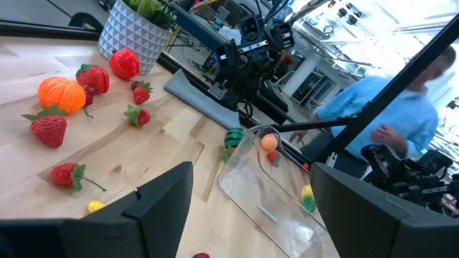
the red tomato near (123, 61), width 4.9cm
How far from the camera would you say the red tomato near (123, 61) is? 40.3cm
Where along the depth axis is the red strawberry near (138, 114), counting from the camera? 32.6cm
